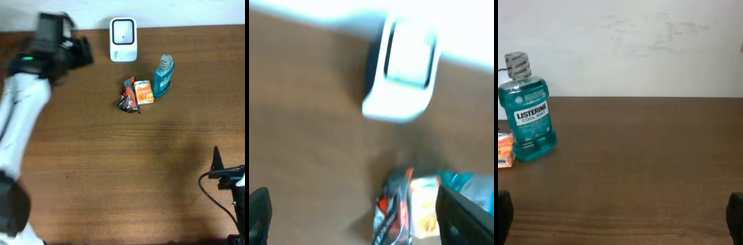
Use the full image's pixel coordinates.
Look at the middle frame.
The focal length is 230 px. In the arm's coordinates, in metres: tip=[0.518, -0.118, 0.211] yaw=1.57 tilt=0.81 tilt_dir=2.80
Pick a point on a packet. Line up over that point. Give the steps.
Packet: at (392, 209)
Where the gripper would land: (296, 191)
Gap right in the image ≈ 0.122 m
Gap up in the image ≈ -0.022 m
Image right, in the arm's axes = (cos(yaw), sin(yaw)) = (cos(1.57), sin(1.57)) = (0.001, 1.000)
Image up, in the arm's axes = (-sin(yaw), cos(yaw)) = (-1.000, 0.001)
Move = gap right · image right + gap up · image up = 0.122 · (0.001, 1.000) + (-0.022) · (-1.000, 0.001) = (0.022, 0.122) m
Goal = tip + move = (0.518, -0.118) + (0.022, 0.122) = (0.540, 0.004) m
Length of the move = √(0.022² + 0.122²) = 0.124 m
Lined up already (within 0.02 m)? 0.124 ≥ 0.02, so no
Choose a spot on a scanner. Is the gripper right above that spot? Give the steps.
Scanner: at (404, 70)
Where the gripper would land: (296, 191)
Gap right in the image ≈ 0.124 m
Gap up in the image ≈ 0.158 m
Image right, in the arm's axes = (cos(yaw), sin(yaw)) = (cos(1.57), sin(1.57)) = (0.001, 1.000)
Image up, in the arm's axes = (-sin(yaw), cos(yaw)) = (-1.000, 0.001)
Move = gap right · image right + gap up · image up = 0.124 · (0.001, 1.000) + 0.158 · (-1.000, 0.001) = (-0.158, 0.124) m
Goal = tip + move = (0.518, -0.118) + (-0.158, 0.124) = (0.360, 0.006) m
Length of the move = √((-0.158)² + 0.124²) = 0.201 m
Lined up (within 0.02 m)? 0.201 ≥ 0.02, so no
